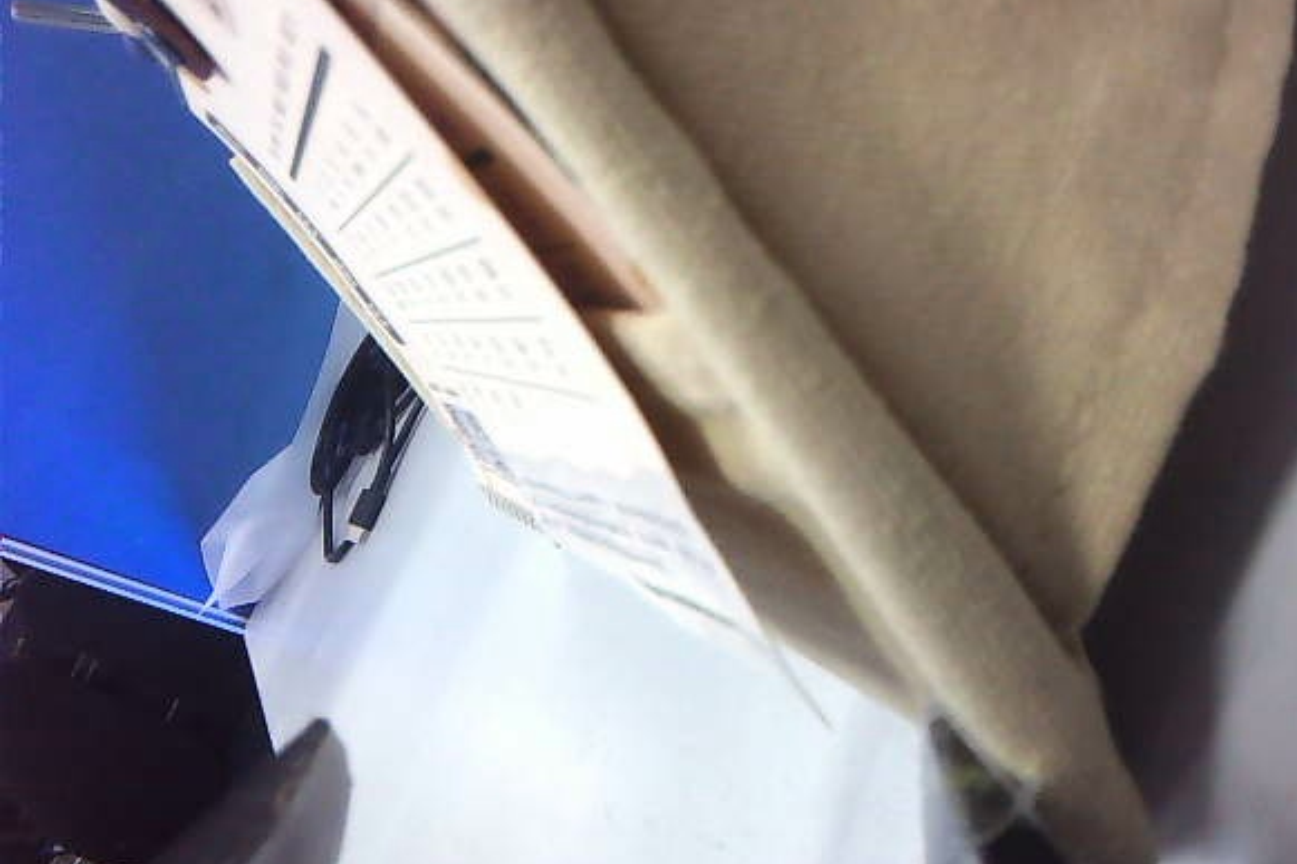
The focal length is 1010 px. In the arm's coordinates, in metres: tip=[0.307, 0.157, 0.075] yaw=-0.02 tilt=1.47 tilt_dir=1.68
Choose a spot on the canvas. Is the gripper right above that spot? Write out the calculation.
Canvas: pixel (894, 181)
Spot straight below the gripper: below the picture
Error right in the picture ≈ 0.043 m
Error up in the picture ≈ 0.038 m
Picture right, in the arm's axes = (cos(yaw), sin(yaw)) = (cos(-0.02), sin(-0.02)) = (1.000, -0.020)
Picture up, in the arm's axes = (-sin(yaw), cos(yaw)) = (0.020, 1.000)
Move = error right * picture right + error up * picture up = 0.043 * (1.000, -0.020) + 0.038 * (0.020, 1.000) = (0.044, 0.037) m
Goal = tip + move = (0.307, 0.157) + (0.044, 0.037) = (0.351, 0.194) m
Length of the move = sqrt(0.044^2 + 0.037^2) = 0.057 m
Lined up (within 0.02 m)? 0.057 >= 0.02, so no
